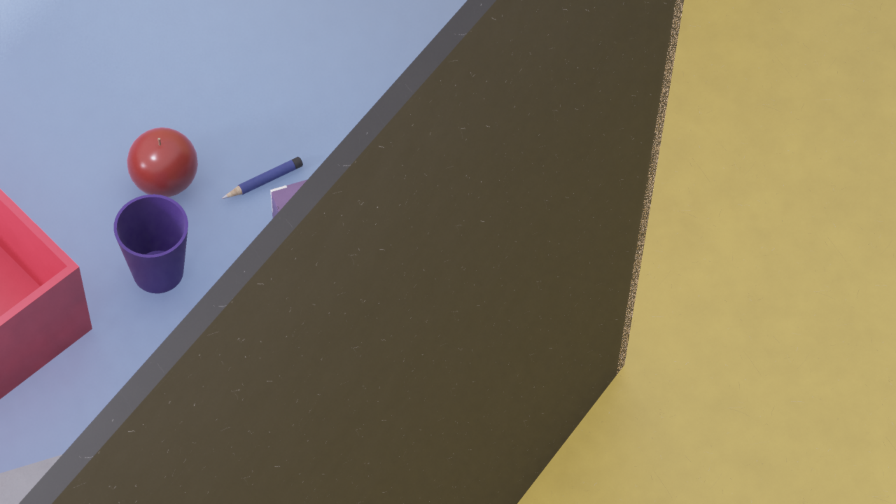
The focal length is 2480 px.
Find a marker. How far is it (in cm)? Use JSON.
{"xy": [266, 177], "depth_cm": 254.6}
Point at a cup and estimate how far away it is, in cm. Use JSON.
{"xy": [153, 241], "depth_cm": 249.3}
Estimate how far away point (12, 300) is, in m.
2.47
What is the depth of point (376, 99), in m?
2.61
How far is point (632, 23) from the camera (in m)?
2.49
